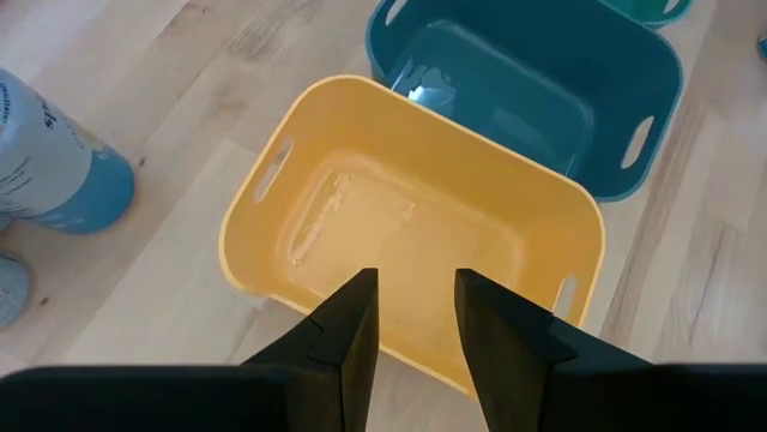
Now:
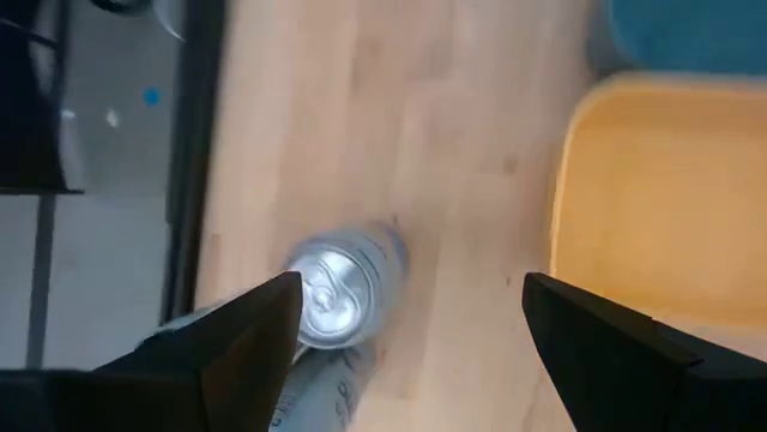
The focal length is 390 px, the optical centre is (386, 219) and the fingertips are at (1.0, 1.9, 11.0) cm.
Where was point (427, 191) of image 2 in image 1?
[187, 151]
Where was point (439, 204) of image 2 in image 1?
[193, 165]
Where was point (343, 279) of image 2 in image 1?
out of view
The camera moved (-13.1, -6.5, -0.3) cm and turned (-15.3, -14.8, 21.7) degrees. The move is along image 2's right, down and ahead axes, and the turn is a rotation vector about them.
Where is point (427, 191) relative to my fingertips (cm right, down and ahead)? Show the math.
Same point in image 1: (187, 151)
Lens distortion: small
Without the rotation = (187, 151) rotated by (15.3, 14.8, -21.7) degrees = (263, 110)
Disparity in x = 263 − 427 = -164 px
Pixels from centre = 263 − 386 = -123 px
Depth = (focal length × move right − pixels from centre × move ahead) ÷ disparity = (390 × (-13.1) − (-123) × (-0.3)) ÷ (-164) = (-5109 − 36.9) ÷ (-164) = -5145.9 ÷ (-164) = 31.4 cm
Right of the camera = (x − centre x) × depth ÷ focal length = (427 − 386) × 31.4 ÷ 390 = 3.3 cm
Down from the camera = (y − centre y) × depth ÷ focal length = (191 − 219) × 31.4 ÷ 390 = -2.3 cm
From the fingertips = (right, down, depth) − fingertips = (3.3, -2.3, 31.4) − (1.0, 1.9, 11.0) = (2.3, -4.2, 20.4) cm
Would the fingertips close on that exact spot? no
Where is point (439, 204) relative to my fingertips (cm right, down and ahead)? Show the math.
Same point in image 1: (193, 165)
Lens distortion: small
Without the rotation = (193, 165) rotated by (15.3, 14.8, -21.7) degrees = (274, 121)
Disparity in x = 274 − 439 = -165 px
Pixels from centre = 274 − 386 = -112 px
Depth = (focal length × move right − pixels from centre × move ahead) ÷ disparity = (390 × (-13.1) − (-112) × (-0.3)) ÷ (-165) = (-5109 − 33.6) ÷ (-165) = -5142.6 ÷ (-165) = 31.2 cm
Right of the camera = (x − centre x) × depth ÷ focal length = (439 − 386) × 31.2 ÷ 390 = 4.2 cm
Down from the camera = (y − centre y) × depth ÷ focal length = (204 − 219) × 31.2 ÷ 390 = -1.2 cm
From the fingertips = (right, down, depth) − fingertips = (4.2, -1.2, 31.2) − (1.0, 1.9, 11.0) = (3.2, -3.1, 20.2) cm
Would the fingertips close on that exact spot? no
